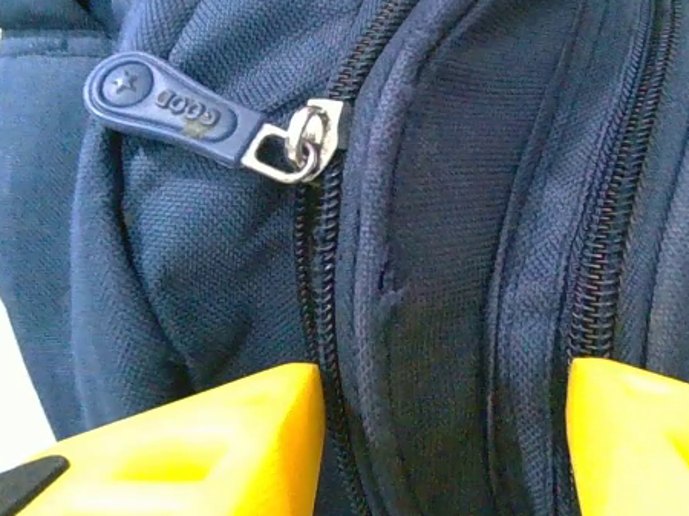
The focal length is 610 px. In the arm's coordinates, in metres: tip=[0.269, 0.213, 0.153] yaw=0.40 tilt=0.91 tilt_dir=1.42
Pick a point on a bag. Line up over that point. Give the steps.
Bag: at (446, 178)
Where the gripper would land: (421, 389)
Gap right in the image ≈ 0.001 m
Gap up in the image ≈ 0.034 m
Image right, in the arm's axes = (cos(yaw), sin(yaw)) = (cos(0.40), sin(0.40)) = (0.921, 0.389)
Image up, in the arm's axes = (-sin(yaw), cos(yaw)) = (-0.389, 0.921)
Move = gap right · image right + gap up · image up = 0.001 · (0.921, 0.389) + 0.034 · (-0.389, 0.921) = (-0.012, 0.032) m
New position = tip + move = (0.269, 0.213) + (-0.012, 0.032) = (0.257, 0.245) m
Length of the move = √((-0.012)² + 0.032²) = 0.034 m
Lined up to begin with (within 0.02 m)? 0.034 ≥ 0.02, so no
